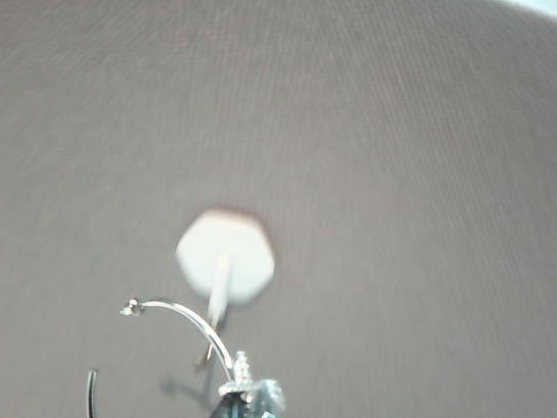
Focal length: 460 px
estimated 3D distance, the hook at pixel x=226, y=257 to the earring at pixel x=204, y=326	32 millimetres
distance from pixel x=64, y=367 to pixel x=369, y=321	127 millimetres
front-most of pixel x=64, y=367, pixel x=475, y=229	pixel x=475, y=229
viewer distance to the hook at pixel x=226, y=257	154 millimetres
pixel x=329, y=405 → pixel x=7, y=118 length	151 millimetres
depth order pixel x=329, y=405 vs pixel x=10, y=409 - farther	pixel x=10, y=409
